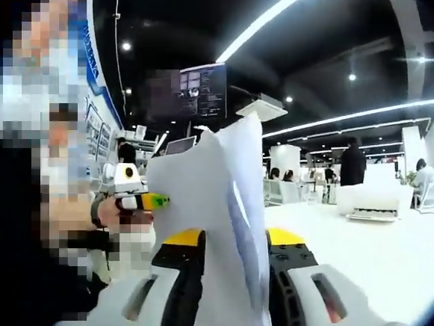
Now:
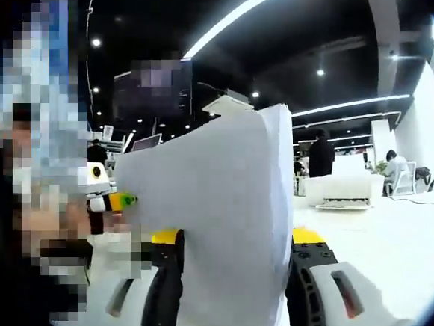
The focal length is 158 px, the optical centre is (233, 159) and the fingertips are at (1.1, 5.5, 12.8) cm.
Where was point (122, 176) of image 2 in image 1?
[152, 179]
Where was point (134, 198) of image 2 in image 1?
[166, 199]
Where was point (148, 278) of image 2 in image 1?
[169, 281]
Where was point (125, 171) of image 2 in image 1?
[155, 174]
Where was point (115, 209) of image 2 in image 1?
[146, 208]
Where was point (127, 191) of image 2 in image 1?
[158, 192]
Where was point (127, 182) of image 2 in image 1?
[157, 184]
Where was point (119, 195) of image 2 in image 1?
[152, 195]
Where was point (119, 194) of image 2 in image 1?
[151, 195]
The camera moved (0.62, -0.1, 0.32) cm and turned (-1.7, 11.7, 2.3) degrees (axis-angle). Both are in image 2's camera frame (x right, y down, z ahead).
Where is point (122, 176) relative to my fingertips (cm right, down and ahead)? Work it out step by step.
Match in image 1: (152, 179)
Lens distortion: too large to triangulate
Estimated depth ≈ 22.0 cm
Right of the camera ≈ -19.1 cm
Down from the camera ≈ 3.0 cm
Offset = (right, down, depth) − fingertips = (-19.1, 3.0, 22.0) − (1.1, 5.5, 12.8) = (-20.2, -2.5, 9.2) cm
Would closing now pinch that exact spot? no
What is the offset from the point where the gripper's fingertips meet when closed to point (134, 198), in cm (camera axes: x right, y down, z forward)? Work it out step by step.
Match in image 1: (166, 199)
Lens distortion: too large to triangulate
Estimated depth ≈ 19.2 cm
Right of the camera ≈ -14.3 cm
Down from the camera ≈ 5.7 cm
Offset = (right, down, depth) − fingertips = (-14.3, 5.7, 19.2) − (1.1, 5.5, 12.8) = (-15.4, 0.2, 6.4) cm
Would closing now pinch that exact spot? no
